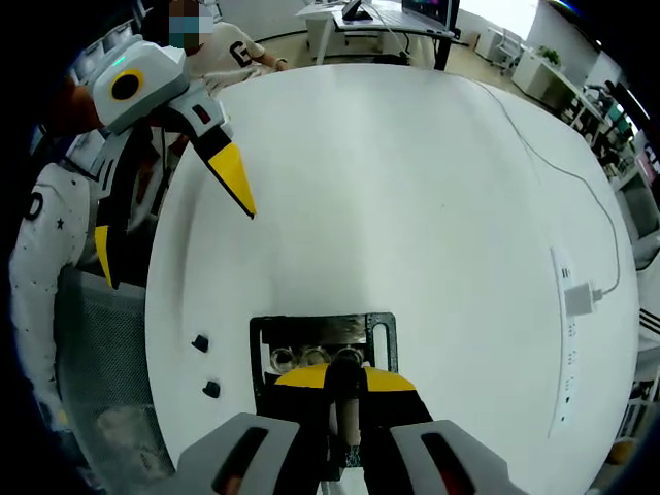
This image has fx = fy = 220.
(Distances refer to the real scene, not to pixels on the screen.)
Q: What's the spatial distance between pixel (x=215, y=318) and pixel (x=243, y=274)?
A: The distance of pixel (x=215, y=318) from pixel (x=243, y=274) is about 59 mm.
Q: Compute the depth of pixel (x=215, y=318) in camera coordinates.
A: The camera is separated from pixel (x=215, y=318) by 201 mm.
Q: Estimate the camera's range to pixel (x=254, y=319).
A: Pixel (x=254, y=319) sits 195 mm from the camera.
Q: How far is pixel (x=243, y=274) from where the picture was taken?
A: From the look of it, pixel (x=243, y=274) is 213 mm from the camera.
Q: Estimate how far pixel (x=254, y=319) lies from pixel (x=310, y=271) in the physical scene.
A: Straight-line distance, pixel (x=310, y=271) to pixel (x=254, y=319): 73 mm.
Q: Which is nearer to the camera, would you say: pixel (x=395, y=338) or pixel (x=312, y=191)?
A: Of pixel (x=395, y=338) and pixel (x=312, y=191), the camera is closer to pixel (x=395, y=338).
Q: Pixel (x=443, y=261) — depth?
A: The depth at pixel (x=443, y=261) is 206 mm.
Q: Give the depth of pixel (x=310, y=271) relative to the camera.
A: From the viewpoint of this photo, pixel (x=310, y=271) is 210 mm away.
